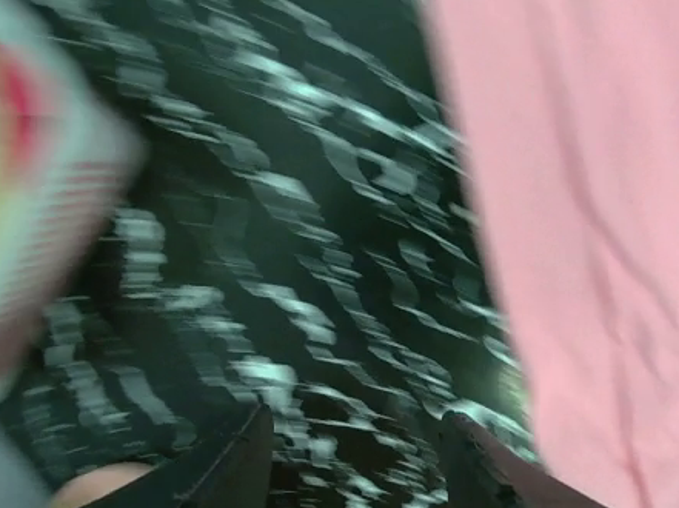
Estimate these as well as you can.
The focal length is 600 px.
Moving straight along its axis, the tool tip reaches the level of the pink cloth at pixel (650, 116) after 21 cm.
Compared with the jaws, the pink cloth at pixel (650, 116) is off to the right.
